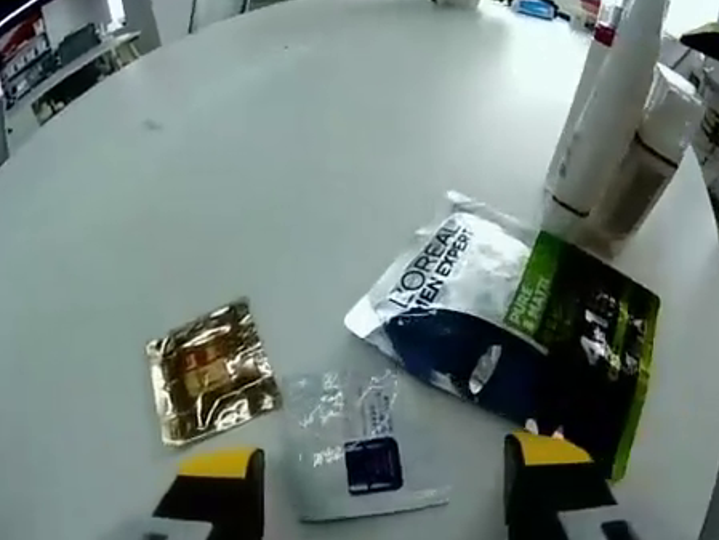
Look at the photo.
The range from the camera to point <130, 303> is 17.2cm.
The distance between the camera and the gold foil sachet at <207, 370> comes out to 14.7cm.
The estimated depth of the tabletop at <228, 175> from the camera is 23.5cm.
Of the tall white tube at <614, 80> and point <100, 273>, the camera is farther from point <100, 273>.
The tall white tube at <614, 80> and the gold foil sachet at <207, 370> sit about 22.7cm from each other.
Along the camera's viewing axis, point <415, 527> is 10.3cm out.
